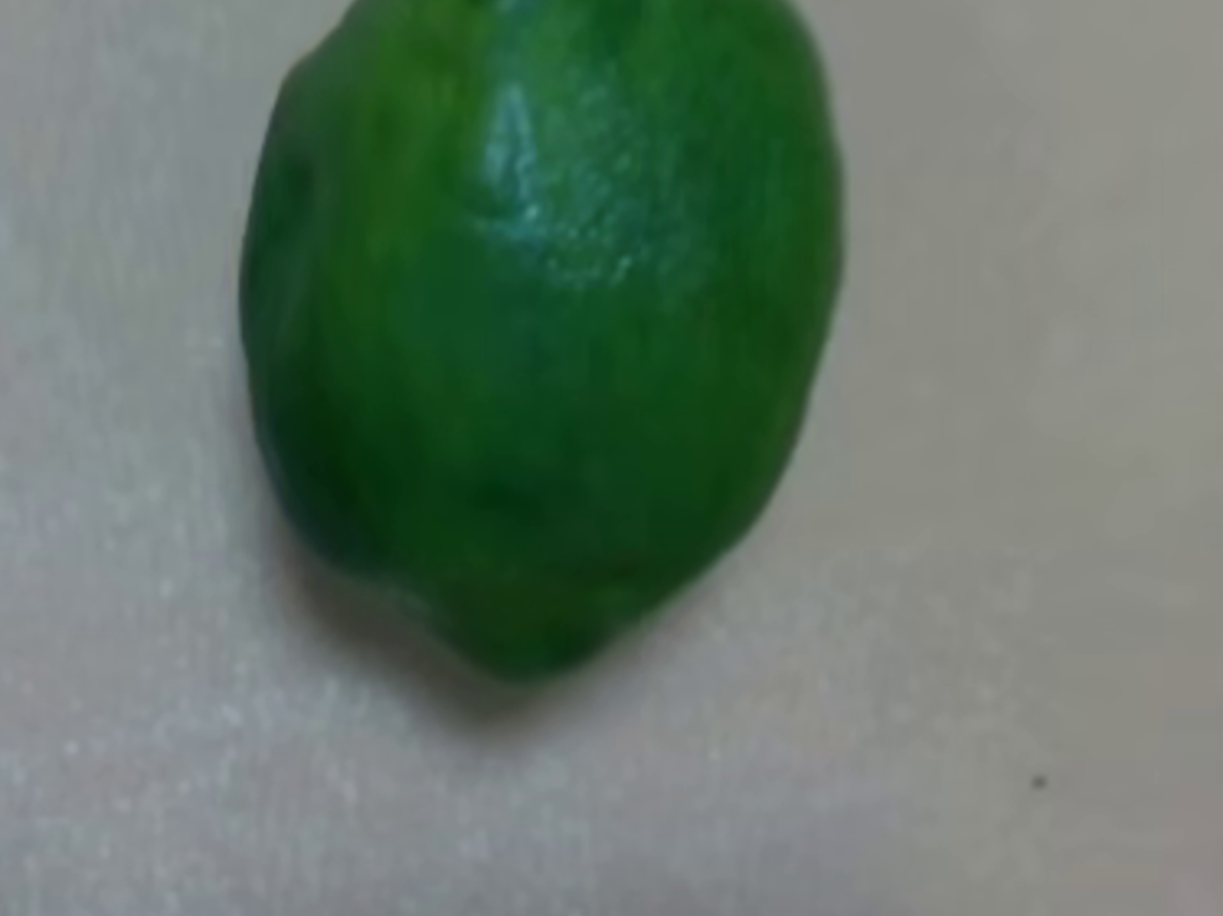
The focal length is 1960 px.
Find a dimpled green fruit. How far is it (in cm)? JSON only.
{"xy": [544, 246], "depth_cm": 18.3}
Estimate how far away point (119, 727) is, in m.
0.248
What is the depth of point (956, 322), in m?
0.245
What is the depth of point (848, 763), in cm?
24.8
